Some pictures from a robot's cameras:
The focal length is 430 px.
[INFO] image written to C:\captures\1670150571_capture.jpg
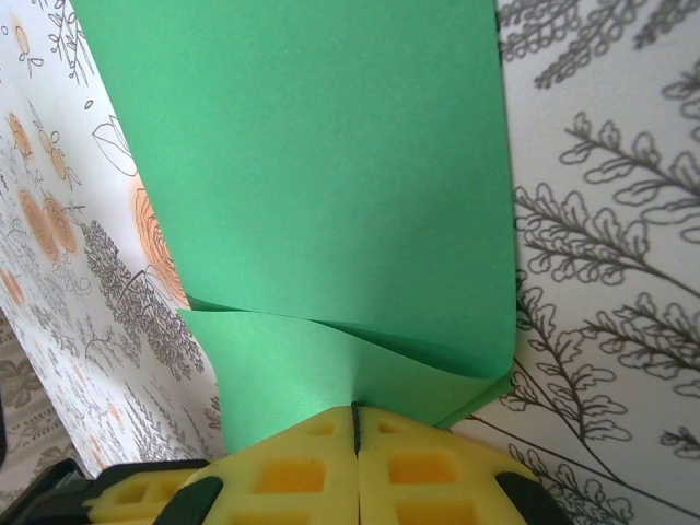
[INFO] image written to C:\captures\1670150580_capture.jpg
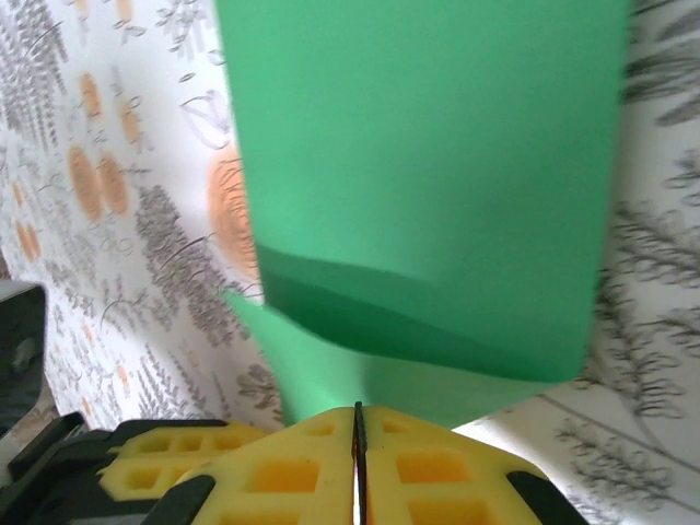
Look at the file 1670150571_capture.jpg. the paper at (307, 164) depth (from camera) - 7.3 centimeters
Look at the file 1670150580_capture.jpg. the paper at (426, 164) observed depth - 8.1 centimeters
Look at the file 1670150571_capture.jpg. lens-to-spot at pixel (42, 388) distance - 58.3 centimeters
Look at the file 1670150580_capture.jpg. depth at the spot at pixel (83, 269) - 27.7 centimeters
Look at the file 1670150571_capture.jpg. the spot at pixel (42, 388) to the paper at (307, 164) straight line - 68.9 centimeters
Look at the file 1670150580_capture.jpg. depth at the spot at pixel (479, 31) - 6.8 centimeters
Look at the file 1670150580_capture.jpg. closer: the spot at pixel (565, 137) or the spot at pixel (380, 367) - The spot at pixel (565, 137)
